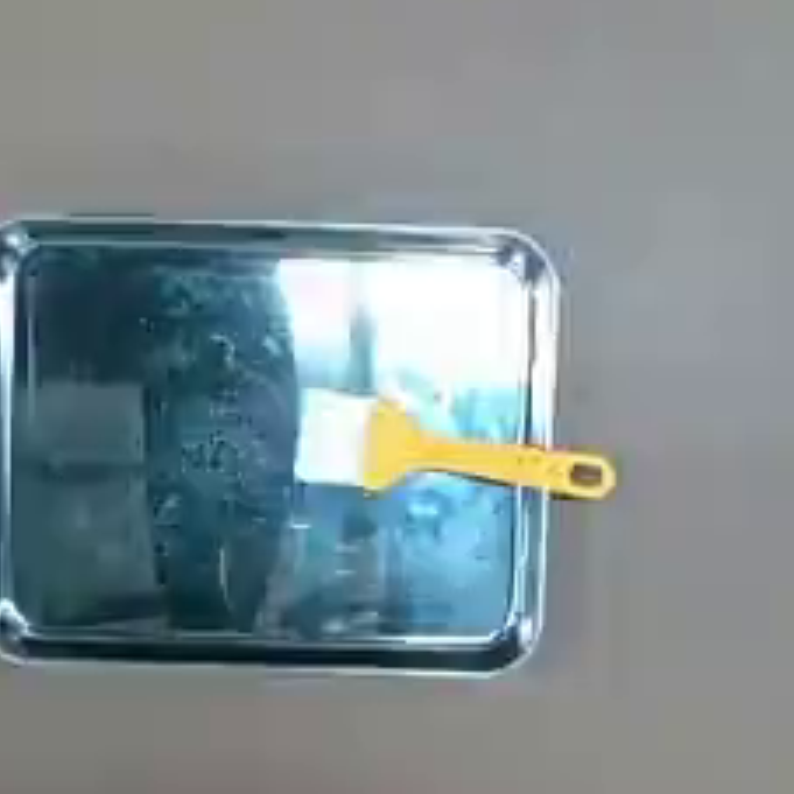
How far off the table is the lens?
~63.9 cm
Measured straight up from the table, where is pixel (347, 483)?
~0.0 cm
